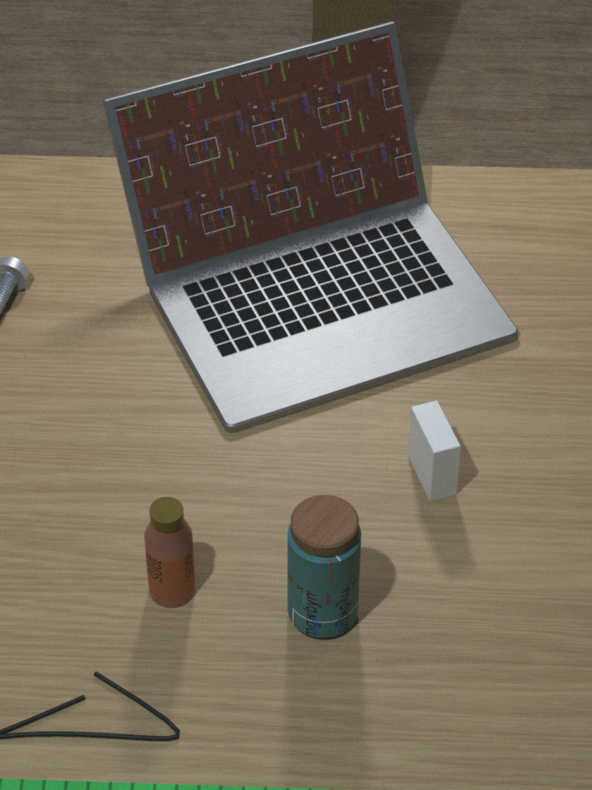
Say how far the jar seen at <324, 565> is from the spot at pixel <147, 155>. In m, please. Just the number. 0.55
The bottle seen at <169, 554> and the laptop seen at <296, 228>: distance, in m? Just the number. 0.50
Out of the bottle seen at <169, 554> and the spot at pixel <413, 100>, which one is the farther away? spot at pixel <413, 100>
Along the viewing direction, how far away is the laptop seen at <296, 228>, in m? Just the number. 2.13
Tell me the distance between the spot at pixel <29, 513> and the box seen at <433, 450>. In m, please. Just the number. 0.39
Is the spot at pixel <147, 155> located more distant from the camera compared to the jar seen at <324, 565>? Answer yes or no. yes
